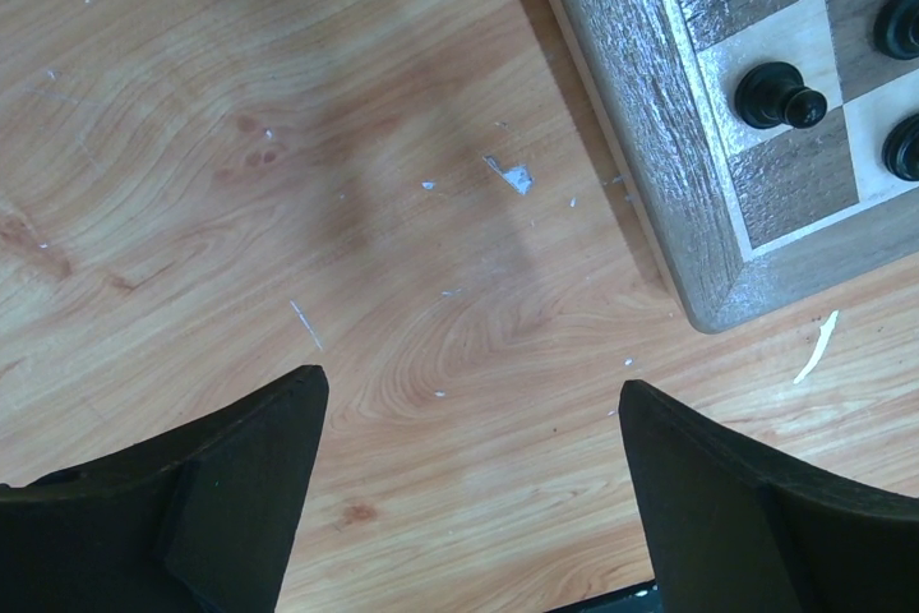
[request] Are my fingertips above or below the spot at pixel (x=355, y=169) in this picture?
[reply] below
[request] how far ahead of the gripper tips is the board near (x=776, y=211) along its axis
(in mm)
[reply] 41 mm
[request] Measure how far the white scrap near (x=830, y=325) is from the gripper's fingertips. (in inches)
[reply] 5.8 in
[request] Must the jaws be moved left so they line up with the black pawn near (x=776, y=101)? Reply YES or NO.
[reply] NO
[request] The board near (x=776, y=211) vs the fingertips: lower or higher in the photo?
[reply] higher
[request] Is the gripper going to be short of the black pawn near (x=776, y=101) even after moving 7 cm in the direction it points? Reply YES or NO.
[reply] NO
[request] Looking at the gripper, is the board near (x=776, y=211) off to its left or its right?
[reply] right
